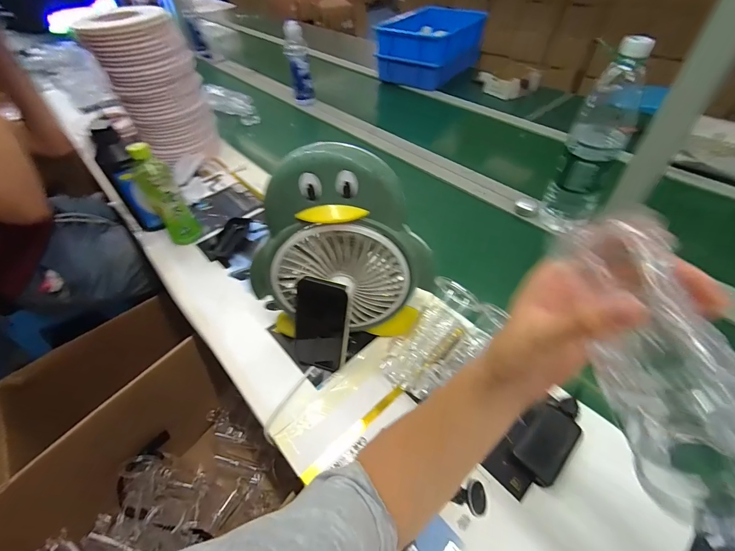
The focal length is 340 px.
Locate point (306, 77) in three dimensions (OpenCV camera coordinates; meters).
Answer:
(-0.203, -0.663, 1.151)

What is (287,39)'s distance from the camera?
3.540ft

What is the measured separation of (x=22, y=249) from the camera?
80.9 cm

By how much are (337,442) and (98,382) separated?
967mm

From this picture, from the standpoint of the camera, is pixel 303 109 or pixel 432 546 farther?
pixel 303 109

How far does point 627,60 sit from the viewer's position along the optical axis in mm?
517

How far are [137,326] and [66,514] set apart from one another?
0.543 metres

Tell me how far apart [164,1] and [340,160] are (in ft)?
5.960

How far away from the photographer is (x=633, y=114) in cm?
55.3

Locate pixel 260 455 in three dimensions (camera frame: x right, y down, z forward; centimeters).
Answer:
(-24.8, 41.9, 80.0)

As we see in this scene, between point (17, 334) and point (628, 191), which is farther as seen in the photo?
point (17, 334)

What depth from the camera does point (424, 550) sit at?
0.368 metres

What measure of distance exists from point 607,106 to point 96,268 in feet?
4.035

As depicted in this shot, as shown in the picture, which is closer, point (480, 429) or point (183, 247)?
point (480, 429)

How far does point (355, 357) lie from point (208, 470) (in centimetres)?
61.3

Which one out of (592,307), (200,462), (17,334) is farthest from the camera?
(17,334)

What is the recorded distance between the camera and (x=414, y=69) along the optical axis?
1256 millimetres

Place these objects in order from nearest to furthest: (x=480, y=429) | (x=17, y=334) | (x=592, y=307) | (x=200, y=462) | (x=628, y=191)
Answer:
(x=592, y=307), (x=480, y=429), (x=628, y=191), (x=200, y=462), (x=17, y=334)

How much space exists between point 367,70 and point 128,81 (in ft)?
2.674

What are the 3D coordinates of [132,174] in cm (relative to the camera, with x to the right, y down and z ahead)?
(-44.0, -18.9, 64.5)

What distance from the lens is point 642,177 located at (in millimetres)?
561

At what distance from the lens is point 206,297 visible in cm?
61.2

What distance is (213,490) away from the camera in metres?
0.758
